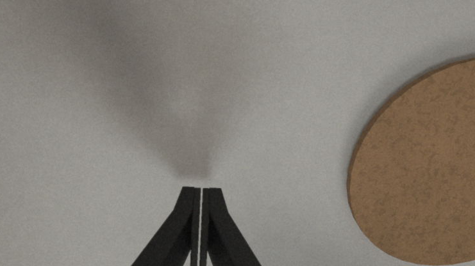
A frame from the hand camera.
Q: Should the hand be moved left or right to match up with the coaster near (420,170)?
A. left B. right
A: B.
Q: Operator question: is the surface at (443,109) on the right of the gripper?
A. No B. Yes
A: B.
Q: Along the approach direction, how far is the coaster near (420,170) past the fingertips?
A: 0.8 inches
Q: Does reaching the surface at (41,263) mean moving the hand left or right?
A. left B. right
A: A.
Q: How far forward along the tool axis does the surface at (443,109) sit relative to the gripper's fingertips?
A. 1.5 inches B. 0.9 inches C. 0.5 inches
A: B.
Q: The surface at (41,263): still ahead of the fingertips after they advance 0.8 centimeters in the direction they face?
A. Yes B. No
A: A.
